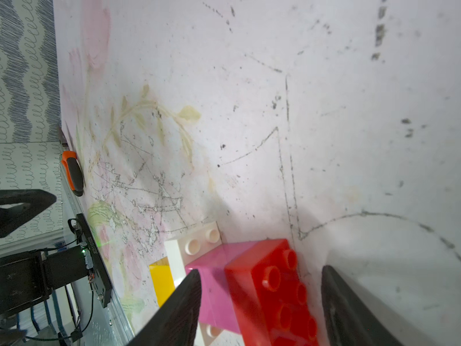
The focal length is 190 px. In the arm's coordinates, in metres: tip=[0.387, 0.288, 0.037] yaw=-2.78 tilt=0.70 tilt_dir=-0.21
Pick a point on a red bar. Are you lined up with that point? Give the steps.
Red bar: at (271, 287)
Where the gripper would land if it went straight down: (260, 280)
Error right in the picture ≈ 0.010 m
Error up in the picture ≈ 0.005 m (as if seen from straight overhead; perspective puts the point's pixel below the landing spot)
Picture right, in the arm's axes = (cos(yaw), sin(yaw)) = (cos(-2.78), sin(-2.78)) = (-0.935, -0.354)
Picture up, in the arm's axes = (-sin(yaw), cos(yaw)) = (0.354, -0.935)
Move = error right · picture right + error up · picture up = 0.010 · (-0.935, -0.354) + 0.005 · (0.354, -0.935) = (-0.008, -0.008) m
Target = tip + move = (0.387, 0.288) + (-0.008, -0.008) = (0.379, 0.280) m
Distance to move = √((-0.008)² + (-0.008)²) = 0.011 m
Lined up (within 0.02 m)? 0.011 < 0.02, so yes
